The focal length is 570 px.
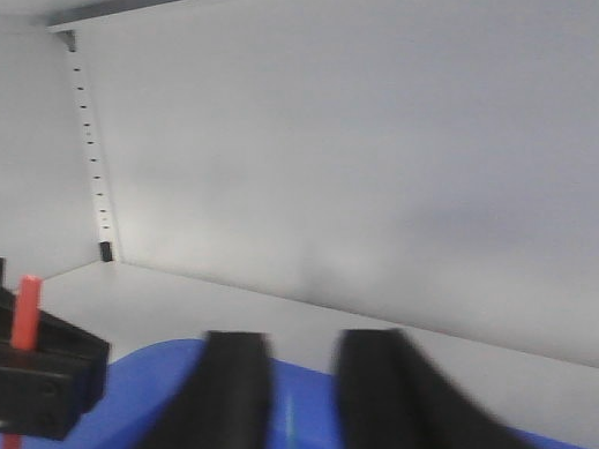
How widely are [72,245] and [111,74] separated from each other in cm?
19.6

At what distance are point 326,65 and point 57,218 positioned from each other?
36.0 centimetres

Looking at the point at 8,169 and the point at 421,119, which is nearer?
the point at 421,119

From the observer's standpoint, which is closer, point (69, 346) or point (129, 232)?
point (69, 346)

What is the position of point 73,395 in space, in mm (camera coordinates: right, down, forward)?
(-61, 46, 156)

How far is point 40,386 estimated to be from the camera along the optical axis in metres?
0.153

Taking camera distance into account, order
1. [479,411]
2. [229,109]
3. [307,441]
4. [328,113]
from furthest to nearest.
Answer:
[229,109] → [328,113] → [307,441] → [479,411]

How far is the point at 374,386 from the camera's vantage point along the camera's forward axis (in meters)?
0.090

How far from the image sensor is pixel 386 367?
0.311 ft

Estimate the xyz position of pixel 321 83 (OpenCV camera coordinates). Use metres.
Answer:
(0.017, -0.112, 0.452)

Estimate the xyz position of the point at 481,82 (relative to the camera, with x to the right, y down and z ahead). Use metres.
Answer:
(0.120, -0.094, 0.376)

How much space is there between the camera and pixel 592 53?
333 mm

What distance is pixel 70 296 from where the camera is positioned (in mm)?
621

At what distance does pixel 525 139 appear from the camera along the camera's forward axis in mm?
369

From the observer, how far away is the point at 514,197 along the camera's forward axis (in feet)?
1.261

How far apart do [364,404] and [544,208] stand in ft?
1.075

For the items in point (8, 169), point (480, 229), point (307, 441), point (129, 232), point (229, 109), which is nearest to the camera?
point (307, 441)

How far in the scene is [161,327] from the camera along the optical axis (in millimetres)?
517

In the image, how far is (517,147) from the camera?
1.226 ft

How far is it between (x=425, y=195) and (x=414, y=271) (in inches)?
2.50

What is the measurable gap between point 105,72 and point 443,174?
397mm

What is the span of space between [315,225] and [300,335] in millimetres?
95

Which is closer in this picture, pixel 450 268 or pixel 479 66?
pixel 479 66
